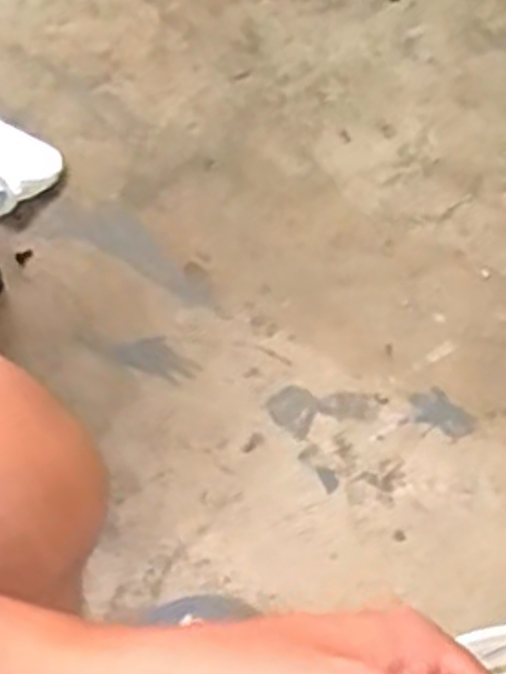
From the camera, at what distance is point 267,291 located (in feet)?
2.887

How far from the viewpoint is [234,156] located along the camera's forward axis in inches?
38.13

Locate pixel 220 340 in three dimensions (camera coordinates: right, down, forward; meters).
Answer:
(-0.027, 0.003, 0.863)

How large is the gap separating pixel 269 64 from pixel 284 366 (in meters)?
0.345

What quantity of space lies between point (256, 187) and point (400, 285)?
16.6cm

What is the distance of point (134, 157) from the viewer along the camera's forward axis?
0.988 m

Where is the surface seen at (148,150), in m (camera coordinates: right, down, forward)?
(-0.097, -0.174, 0.989)

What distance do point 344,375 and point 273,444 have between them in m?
0.084

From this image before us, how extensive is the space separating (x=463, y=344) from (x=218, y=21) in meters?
0.448

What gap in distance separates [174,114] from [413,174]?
0.782ft

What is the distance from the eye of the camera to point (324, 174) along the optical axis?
0.949 meters

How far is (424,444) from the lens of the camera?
793 mm

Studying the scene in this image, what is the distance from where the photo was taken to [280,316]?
0.867 metres

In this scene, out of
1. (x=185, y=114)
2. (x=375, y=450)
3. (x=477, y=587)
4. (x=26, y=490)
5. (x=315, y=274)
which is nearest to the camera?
(x=26, y=490)

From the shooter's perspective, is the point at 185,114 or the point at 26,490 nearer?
the point at 26,490

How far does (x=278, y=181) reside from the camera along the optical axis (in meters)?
0.943

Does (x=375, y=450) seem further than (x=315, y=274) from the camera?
No

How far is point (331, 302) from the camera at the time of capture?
2.854 ft

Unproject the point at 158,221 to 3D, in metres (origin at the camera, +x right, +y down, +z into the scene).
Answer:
(-0.084, -0.102, 0.938)

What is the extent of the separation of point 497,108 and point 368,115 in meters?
0.123

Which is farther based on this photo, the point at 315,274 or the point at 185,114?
the point at 185,114

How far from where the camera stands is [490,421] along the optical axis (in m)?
0.797

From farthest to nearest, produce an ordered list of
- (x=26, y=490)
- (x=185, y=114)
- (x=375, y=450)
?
(x=185, y=114) > (x=375, y=450) > (x=26, y=490)
